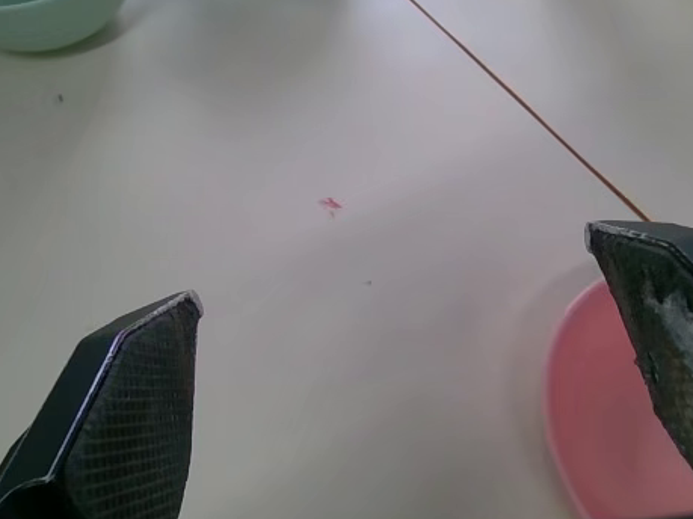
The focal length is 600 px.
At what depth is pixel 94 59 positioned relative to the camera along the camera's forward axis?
0.34m

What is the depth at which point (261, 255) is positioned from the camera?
28.9 cm

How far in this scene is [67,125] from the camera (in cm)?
32.0

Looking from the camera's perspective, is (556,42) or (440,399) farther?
(556,42)

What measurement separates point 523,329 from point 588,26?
0.787 feet

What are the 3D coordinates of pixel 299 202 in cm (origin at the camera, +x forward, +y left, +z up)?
(30.7, 2.4, 2.9)

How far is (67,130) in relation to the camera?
319 millimetres

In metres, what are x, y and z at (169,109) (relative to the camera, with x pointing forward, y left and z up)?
(0.331, 0.099, 0.085)

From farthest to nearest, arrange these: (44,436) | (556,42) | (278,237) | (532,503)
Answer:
(556,42) > (278,237) > (532,503) > (44,436)

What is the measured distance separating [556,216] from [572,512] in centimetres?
15.0

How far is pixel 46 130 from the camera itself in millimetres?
318

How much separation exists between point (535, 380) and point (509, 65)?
0.684ft

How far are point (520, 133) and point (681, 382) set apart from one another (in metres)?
0.29

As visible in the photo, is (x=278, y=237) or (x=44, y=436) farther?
(x=278, y=237)

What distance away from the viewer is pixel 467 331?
0.917 ft

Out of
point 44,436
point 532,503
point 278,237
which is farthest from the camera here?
point 278,237

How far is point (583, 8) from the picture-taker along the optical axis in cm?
41.0

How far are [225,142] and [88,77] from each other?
0.10 metres

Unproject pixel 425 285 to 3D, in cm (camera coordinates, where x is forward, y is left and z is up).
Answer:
(29.1, -3.8, -1.3)

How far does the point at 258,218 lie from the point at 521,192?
143mm

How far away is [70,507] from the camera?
6.1 centimetres

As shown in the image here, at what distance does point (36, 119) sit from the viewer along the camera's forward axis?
1.052 ft

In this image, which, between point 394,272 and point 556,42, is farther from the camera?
point 556,42
